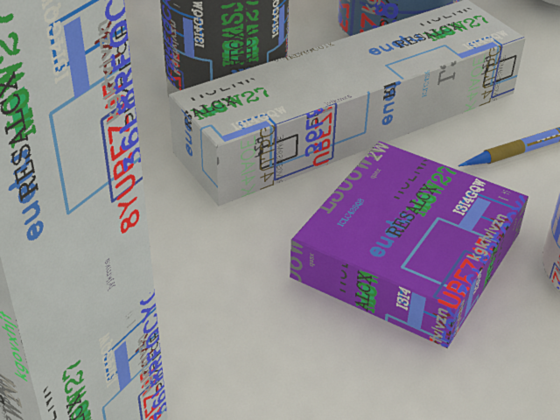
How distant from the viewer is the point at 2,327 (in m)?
0.267

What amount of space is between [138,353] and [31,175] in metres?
0.104

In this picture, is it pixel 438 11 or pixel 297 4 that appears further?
pixel 297 4

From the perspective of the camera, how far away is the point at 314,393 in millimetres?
375

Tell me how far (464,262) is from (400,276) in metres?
0.029

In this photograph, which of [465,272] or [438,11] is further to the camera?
[438,11]

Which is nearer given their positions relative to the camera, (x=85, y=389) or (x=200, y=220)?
(x=85, y=389)

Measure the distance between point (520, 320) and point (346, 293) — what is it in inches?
3.00

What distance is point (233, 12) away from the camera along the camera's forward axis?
46.5 centimetres

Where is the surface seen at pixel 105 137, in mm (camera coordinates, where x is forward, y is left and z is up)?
(260, 49, 20)

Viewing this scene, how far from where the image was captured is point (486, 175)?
18.92 inches

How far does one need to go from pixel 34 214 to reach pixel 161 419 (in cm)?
13.9

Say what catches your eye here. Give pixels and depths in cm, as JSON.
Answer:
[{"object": "box", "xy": [409, 241], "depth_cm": 40.6}]

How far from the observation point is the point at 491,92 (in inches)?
20.60

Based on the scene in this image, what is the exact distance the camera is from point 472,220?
417 millimetres

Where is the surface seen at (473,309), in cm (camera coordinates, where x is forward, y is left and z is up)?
(41.1, -8.5, -4.4)

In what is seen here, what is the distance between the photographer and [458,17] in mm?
525

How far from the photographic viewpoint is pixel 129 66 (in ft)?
0.841
